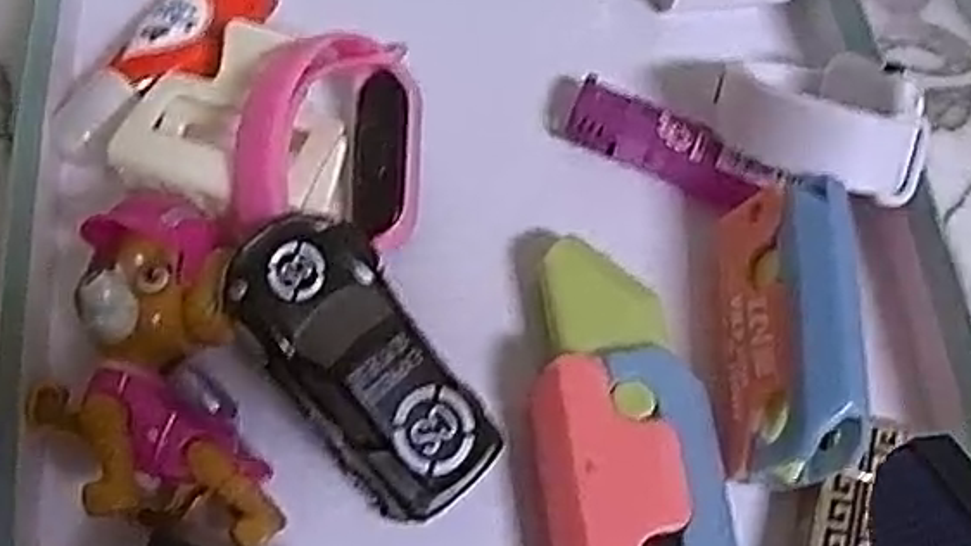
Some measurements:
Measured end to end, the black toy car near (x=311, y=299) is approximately 7.0cm.
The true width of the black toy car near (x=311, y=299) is 3.0cm.
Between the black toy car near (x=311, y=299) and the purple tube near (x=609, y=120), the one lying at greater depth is the purple tube.
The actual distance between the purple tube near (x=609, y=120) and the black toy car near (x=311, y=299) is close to 10.5cm.
